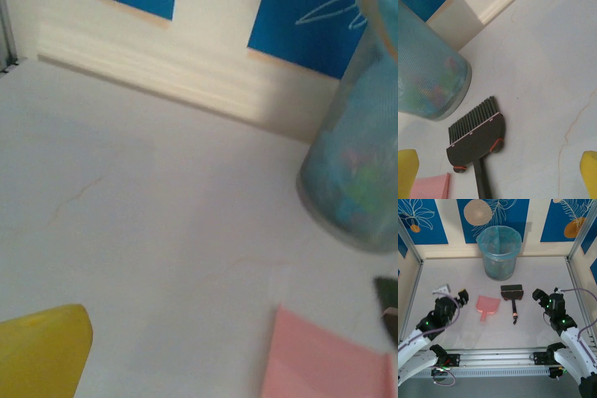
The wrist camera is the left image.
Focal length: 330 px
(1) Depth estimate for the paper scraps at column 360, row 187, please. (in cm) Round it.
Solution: About 41 cm.
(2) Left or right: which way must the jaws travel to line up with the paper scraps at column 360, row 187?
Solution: Right.
